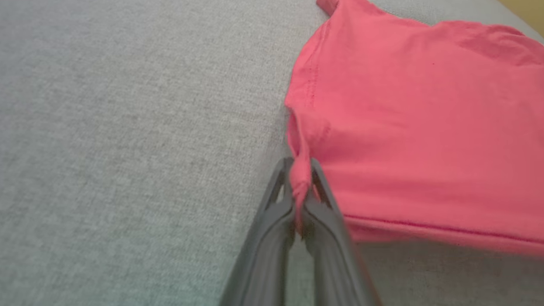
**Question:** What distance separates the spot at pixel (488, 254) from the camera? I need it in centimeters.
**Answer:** About 13.4 centimeters from the camera.

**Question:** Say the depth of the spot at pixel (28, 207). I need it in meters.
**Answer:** Looks like 0.117 meters.

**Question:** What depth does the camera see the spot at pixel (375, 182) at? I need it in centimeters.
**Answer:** About 13.8 centimeters.

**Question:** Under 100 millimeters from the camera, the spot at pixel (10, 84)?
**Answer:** no

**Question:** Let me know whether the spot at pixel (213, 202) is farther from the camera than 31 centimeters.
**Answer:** no

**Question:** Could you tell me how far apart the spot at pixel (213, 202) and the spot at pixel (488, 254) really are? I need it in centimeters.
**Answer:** My estimate is 13.8 centimeters.

